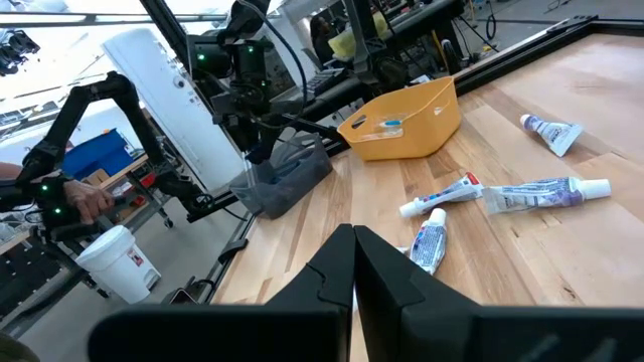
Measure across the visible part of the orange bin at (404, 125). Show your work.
Real span: about 20.5 cm
Edge pixels: (347, 141), (458, 109)
Span in pixels = sqrt((458 - 347)^2 + (141 - 109)^2) = 116 px
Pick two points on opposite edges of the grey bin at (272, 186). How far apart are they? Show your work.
Real span: about 20.2 cm
Edge pixels: (245, 206), (323, 148)
Span in pixels = sqrt((323 - 245)^2 + (206 - 148)^2) = 97 px
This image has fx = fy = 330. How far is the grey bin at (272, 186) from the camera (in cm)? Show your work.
Depth = focal length * real span / span in pixels = 330 * 20.2 / 97 = 68.7 cm
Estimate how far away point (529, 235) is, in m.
0.295
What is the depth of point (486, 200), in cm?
35.4
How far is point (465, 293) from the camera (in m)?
0.280
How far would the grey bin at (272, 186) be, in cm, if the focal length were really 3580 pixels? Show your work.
Depth = focal length * real span / span in pixels = 3580 * 20.2 / 97 = 745.5 cm
